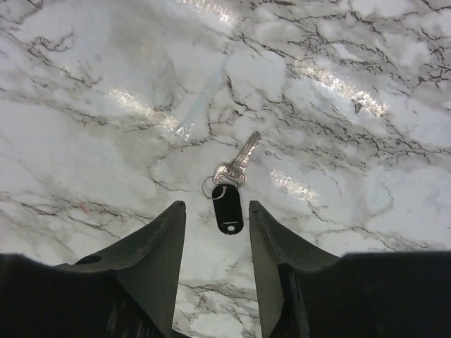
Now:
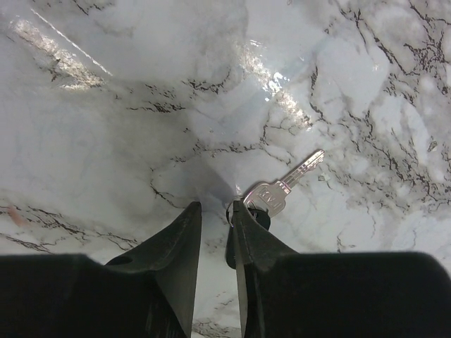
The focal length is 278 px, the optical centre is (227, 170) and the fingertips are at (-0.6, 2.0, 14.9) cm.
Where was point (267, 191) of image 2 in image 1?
[229, 170]
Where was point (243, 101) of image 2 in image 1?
[188, 111]
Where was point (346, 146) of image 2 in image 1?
[276, 124]
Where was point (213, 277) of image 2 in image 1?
[215, 243]
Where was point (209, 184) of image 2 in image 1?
[187, 170]
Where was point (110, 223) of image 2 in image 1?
[134, 207]
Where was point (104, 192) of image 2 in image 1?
[125, 186]
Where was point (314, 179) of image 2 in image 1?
[262, 154]
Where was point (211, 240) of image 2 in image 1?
[203, 212]
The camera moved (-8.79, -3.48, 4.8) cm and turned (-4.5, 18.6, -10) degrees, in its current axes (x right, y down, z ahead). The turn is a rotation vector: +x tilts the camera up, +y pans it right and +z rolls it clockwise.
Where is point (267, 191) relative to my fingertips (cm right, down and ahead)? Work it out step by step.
Same point in image 1: (229, 170)
Lens distortion: small
Corrected for the turn = (229, 170) rotated by (4.5, -18.6, 10) degrees = (138, 140)
Parallax in x = 138 - 267 = -129 px
Pixels from centre = 138 - 227 = -89 px
Depth = (focal length · move right - pixels from centre · move ahead) / parallax = (278 · (-8.79) - (-89) · 4.8) / (-129) = (-2443.62 - (-427.2)) / (-129) = -2016.42 / (-129) = 15.6 cm
Right of the camera = (x - centre x) · depth / focal length = (267 - 227) · 15.6 / 278 = 2.2 cm
Down from the camera = (y - centre y) · depth / focal length = (191 - 170) · 15.6 / 278 = 1.2 cm
Offset = (right, down, depth) - fingertips = (2.2, 1.2, 15.6) - (-0.6, 2.0, 14.9) = (2.8, -0.8, 0.7) cm
Would closing now pinch that exact spot? maybe
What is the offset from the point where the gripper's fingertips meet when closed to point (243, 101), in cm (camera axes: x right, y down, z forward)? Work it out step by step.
Same point in image 1: (188, 111)
Lens distortion: small
Corrected for the turn = (188, 111) rotated by (4.5, -18.6, 10) degrees = (101, 65)
Parallax in x = 101 - 243 = -142 px
Pixels from centre = 101 - 227 = -126 px
Depth = (focal length · move right - pixels from centre · move ahead) / parallax = (278 · (-8.79) - (-126) · 4.8) / (-142) = (-2443.62 - (-604.8)) / (-142) = -1838.82 / (-142) = 12.9 cm
Right of the camera = (x - centre x) · depth / focal length = (243 - 227) · 12.9 / 278 = 0.7 cm
Down from the camera = (y - centre y) · depth / focal length = (101 - 170) · 12.9 / 278 = -3.2 cm
Offset = (right, down, depth) - fingertips = (0.7, -3.2, 12.9) - (-0.6, 2.0, 14.9) = (1.3, -5.2, -2.0) cm
Would closing now pinch that exact spot? no
